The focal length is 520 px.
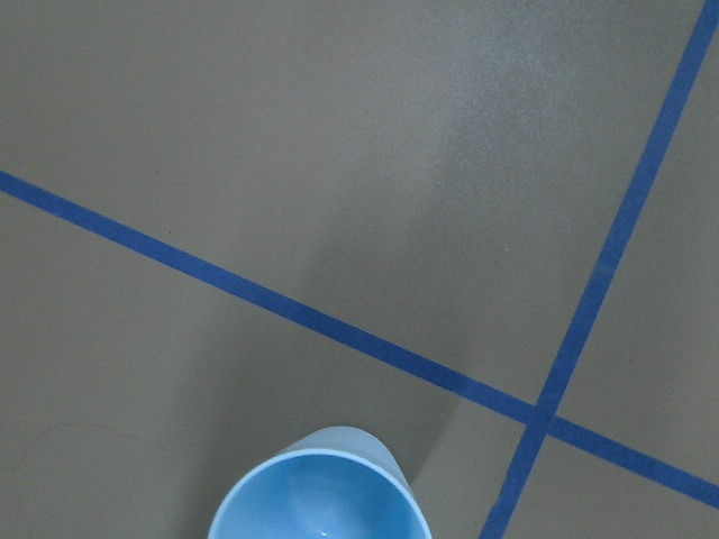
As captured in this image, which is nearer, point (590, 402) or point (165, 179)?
point (590, 402)

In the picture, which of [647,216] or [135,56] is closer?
[647,216]

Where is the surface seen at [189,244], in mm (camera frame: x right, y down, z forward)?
(-87, -12, 264)

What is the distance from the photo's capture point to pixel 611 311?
0.25 meters

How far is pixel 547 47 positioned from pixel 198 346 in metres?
0.23

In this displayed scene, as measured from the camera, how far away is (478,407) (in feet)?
0.82

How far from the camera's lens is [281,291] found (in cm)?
25.9

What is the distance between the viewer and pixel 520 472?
246 mm

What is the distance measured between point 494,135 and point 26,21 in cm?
25.7

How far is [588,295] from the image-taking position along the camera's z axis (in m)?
0.25

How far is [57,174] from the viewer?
0.27 m

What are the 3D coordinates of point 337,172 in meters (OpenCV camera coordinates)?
(-0.011, -0.048, 0.261)

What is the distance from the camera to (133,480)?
0.852 ft

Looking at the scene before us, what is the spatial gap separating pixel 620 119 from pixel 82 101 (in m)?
0.28

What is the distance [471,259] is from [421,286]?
0.03 m

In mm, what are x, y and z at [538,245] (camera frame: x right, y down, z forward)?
(87, -11, 252)

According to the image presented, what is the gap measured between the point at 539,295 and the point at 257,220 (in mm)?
144

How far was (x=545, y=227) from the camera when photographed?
0.827 ft

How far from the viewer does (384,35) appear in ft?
0.86

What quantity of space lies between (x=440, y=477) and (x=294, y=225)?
0.467 ft
